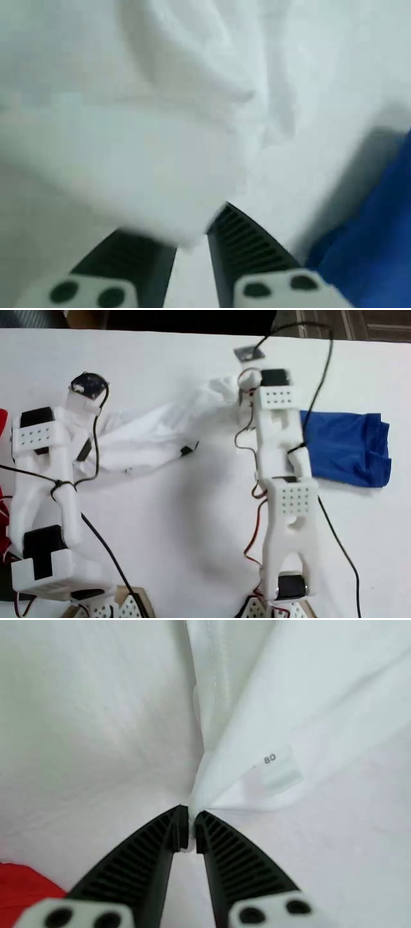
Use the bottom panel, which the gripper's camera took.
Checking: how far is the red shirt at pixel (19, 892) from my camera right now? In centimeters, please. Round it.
About 21 centimeters from the camera.
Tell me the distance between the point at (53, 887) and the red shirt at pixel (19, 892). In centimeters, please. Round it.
Somewhere around 2 centimeters.
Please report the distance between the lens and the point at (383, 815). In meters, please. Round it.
It's 0.17 meters away.
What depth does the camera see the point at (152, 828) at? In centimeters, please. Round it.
Maybe 11 centimeters.
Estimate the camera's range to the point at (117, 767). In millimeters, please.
That's 190 millimeters.
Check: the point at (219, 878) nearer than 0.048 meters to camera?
no
